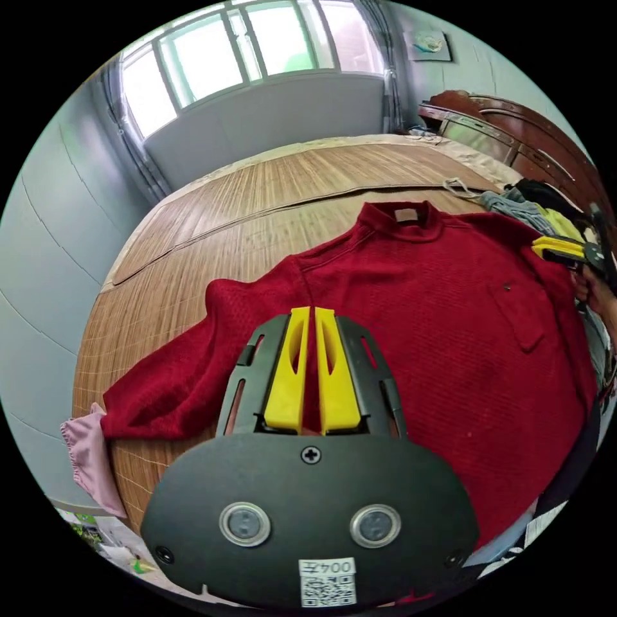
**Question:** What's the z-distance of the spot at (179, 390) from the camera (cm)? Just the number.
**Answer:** 21.7

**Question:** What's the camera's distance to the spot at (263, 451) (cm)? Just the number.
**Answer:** 4.6

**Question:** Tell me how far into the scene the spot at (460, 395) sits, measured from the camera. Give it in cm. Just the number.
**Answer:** 16.9

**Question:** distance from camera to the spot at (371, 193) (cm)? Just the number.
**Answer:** 42.7

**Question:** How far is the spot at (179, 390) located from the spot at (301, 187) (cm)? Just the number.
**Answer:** 61.5

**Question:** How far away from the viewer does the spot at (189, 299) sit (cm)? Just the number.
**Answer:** 33.3

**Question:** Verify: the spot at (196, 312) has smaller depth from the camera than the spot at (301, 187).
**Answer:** yes

